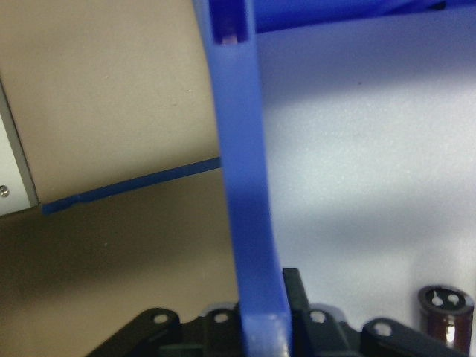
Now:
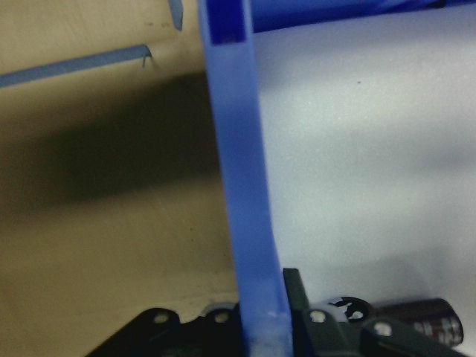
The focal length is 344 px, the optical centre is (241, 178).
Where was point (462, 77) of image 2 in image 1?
out of view
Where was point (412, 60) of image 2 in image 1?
out of view
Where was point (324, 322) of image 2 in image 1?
on the gripper
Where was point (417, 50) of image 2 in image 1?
out of view
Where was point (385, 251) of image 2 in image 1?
out of view
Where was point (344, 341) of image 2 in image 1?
on the gripper
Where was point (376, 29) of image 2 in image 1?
out of view
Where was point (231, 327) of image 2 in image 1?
on the gripper
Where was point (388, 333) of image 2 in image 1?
on the gripper
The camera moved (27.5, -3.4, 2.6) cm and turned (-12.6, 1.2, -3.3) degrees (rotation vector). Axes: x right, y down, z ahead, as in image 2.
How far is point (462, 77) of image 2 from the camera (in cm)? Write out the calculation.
Match in image 1: out of view, so can't triangulate
Estimated depth: about 26.4 cm
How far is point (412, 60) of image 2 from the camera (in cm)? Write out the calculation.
Match in image 1: out of view, so can't triangulate
Estimated depth: about 25.9 cm
